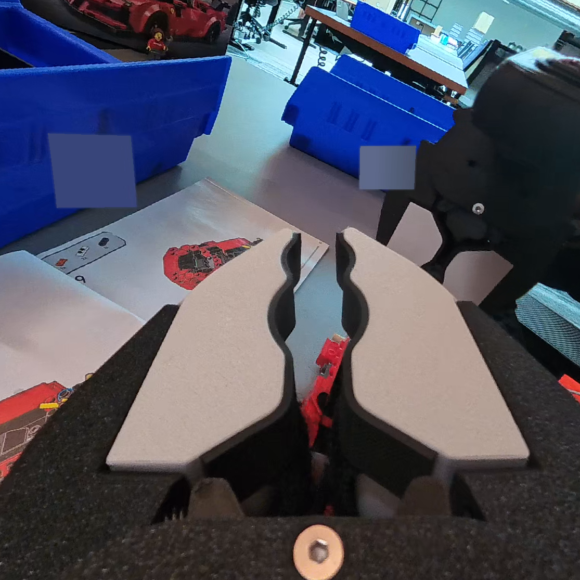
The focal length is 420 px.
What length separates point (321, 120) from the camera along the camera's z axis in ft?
1.625

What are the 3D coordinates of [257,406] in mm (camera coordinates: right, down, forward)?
(-5, 20, 74)

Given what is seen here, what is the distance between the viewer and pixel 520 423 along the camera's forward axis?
6.8 centimetres

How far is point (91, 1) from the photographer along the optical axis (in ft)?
1.761

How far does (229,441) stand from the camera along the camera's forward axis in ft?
0.228

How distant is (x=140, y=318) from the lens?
232mm

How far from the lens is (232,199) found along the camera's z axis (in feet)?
1.209

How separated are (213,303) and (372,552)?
0.061m

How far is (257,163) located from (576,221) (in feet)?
1.048

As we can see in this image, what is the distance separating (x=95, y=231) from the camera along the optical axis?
0.273 m

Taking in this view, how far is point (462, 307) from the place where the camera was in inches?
3.60

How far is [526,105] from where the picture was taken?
12.2cm

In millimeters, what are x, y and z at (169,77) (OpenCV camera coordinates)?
(-77, -139, 269)

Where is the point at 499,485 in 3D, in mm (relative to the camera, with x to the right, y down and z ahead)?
(31, 28, 61)
